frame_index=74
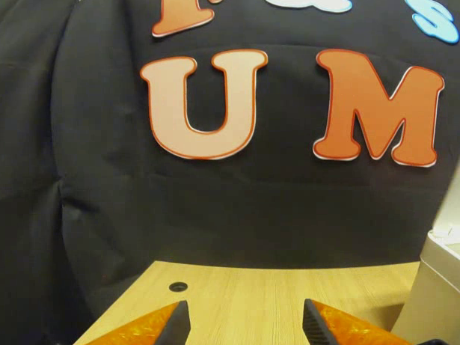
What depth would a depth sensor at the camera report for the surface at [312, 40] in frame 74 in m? 0.464
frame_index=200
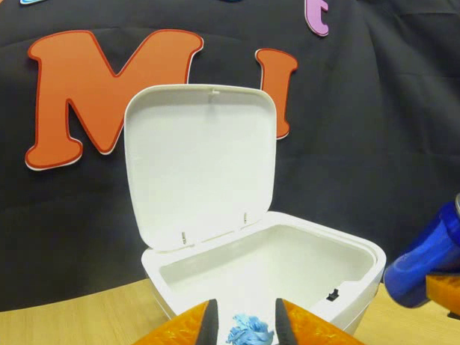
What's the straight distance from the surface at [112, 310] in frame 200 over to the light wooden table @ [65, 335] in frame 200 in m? 0.150
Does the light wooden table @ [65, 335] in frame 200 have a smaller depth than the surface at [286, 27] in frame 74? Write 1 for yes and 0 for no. 1
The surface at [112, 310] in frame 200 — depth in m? 0.421
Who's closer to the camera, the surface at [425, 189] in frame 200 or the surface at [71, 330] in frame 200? surface at [71, 330] in frame 200
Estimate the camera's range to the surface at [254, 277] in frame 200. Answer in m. 0.341
